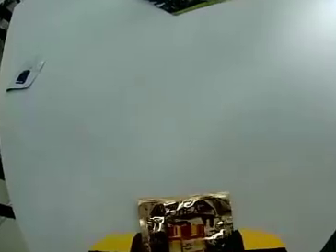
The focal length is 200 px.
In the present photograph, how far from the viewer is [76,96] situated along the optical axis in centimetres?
16.4

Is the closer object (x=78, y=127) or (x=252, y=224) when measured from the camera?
(x=252, y=224)

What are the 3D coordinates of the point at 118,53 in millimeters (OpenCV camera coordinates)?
(-52, -76, 188)

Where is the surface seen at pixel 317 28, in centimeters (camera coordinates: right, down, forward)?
(23.6, -16.8, 21.7)

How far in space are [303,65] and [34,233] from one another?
0.975ft

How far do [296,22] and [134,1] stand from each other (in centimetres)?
25.4

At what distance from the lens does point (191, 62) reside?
0.565ft

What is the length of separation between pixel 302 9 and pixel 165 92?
0.330 metres

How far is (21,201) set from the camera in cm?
11.6

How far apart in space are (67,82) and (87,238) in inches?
5.69

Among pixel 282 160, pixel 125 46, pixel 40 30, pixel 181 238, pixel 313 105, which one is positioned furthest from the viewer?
pixel 40 30

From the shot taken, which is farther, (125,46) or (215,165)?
(125,46)

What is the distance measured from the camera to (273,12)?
0.232 meters

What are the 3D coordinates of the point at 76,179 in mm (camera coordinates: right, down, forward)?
(-66, 36, 124)

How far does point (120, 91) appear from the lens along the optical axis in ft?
0.526

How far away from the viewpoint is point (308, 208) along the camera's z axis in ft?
0.333

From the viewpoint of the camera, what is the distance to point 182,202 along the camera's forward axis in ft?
0.368

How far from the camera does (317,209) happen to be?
100mm

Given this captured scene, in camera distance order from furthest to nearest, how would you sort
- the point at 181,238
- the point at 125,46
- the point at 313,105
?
the point at 125,46
the point at 313,105
the point at 181,238

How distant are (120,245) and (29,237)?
3.48 inches

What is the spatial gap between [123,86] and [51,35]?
19.6 centimetres

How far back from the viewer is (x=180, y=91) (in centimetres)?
15.5

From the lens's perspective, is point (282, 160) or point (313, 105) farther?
point (313, 105)
